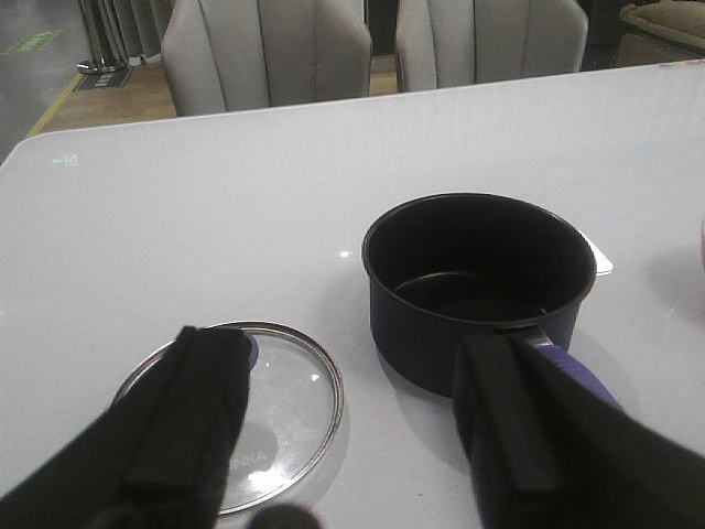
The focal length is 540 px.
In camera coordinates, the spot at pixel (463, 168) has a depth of 693 millimeters.
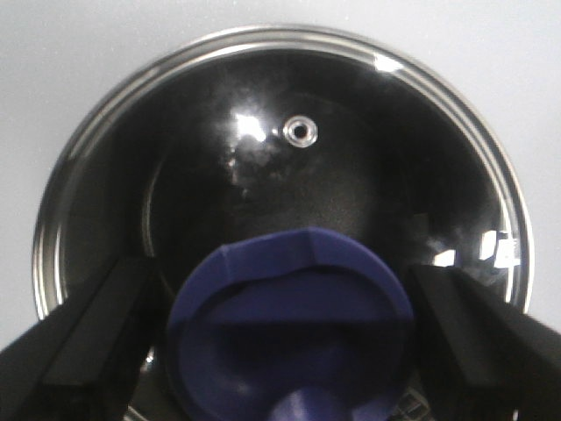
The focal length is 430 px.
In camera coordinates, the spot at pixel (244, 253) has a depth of 100 millimeters.
